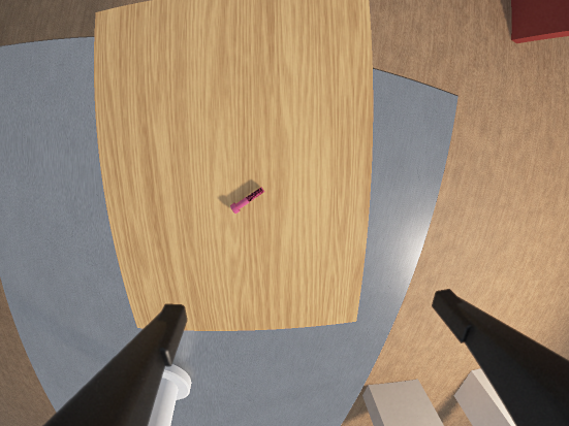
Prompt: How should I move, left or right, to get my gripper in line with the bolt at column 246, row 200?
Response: For the bolt at column 246, row 200, it's left.

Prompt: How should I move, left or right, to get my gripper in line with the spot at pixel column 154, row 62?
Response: For the spot at pixel column 154, row 62, it's left.

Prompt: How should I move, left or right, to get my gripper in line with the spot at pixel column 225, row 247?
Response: For the spot at pixel column 225, row 247, it's left.

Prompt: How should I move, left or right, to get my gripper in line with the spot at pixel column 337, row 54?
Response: For the spot at pixel column 337, row 54, it's right.

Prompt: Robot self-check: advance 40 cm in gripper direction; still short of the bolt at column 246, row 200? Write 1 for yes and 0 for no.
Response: 0

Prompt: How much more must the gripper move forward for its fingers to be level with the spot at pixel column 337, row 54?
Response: 0.244 m more.

